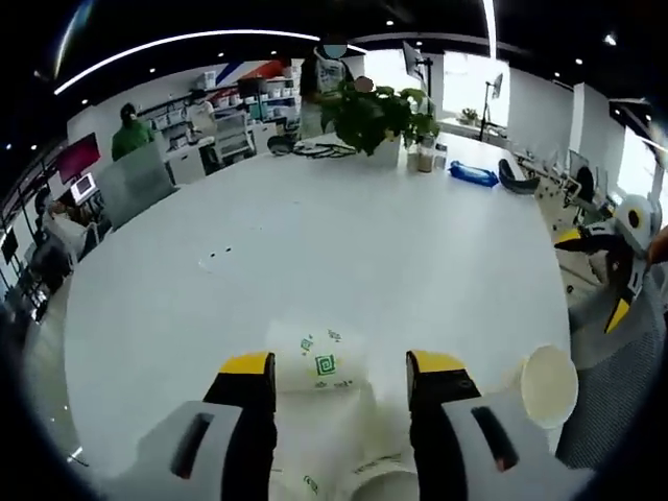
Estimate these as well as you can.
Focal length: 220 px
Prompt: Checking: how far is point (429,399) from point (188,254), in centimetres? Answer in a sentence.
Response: Taking depth into account, point (429,399) and point (188,254) are 45.3 centimetres apart.

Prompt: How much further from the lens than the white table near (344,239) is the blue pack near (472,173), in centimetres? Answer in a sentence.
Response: The front-to-back separation from the white table near (344,239) back to the blue pack near (472,173) is 21.4 centimetres.

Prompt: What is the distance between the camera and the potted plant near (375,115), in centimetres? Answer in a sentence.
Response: The potted plant near (375,115) lies at roughly 51.6 centimetres from the camera.

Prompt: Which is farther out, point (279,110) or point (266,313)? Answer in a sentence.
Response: Comparing how far point (279,110) and point (266,313) are from the camera, the farther is point (279,110).

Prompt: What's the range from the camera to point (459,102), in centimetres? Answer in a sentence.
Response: The estimated depth of point (459,102) from the camera is 372.9 centimetres.

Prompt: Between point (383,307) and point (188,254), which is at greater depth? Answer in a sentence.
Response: When point (383,307) and point (188,254) are compared by camera distance, the farther is point (188,254).

